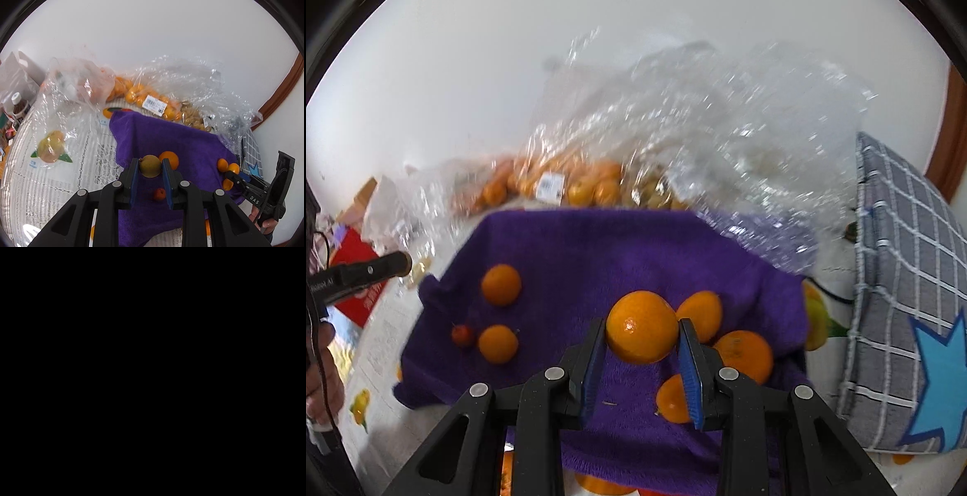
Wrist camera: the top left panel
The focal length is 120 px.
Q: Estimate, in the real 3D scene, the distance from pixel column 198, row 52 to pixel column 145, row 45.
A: 15.8 cm.
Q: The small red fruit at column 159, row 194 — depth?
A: 16.6 cm.
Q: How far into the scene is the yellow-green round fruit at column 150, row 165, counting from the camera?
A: 11.3 cm.
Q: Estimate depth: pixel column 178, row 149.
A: 26.3 cm.
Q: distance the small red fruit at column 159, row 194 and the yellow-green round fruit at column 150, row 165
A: 8.4 cm.
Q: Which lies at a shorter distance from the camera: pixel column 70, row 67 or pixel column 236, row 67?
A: Pixel column 70, row 67.
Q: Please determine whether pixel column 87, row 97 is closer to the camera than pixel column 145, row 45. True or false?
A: True.
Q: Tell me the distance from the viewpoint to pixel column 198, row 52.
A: 26.9 cm.
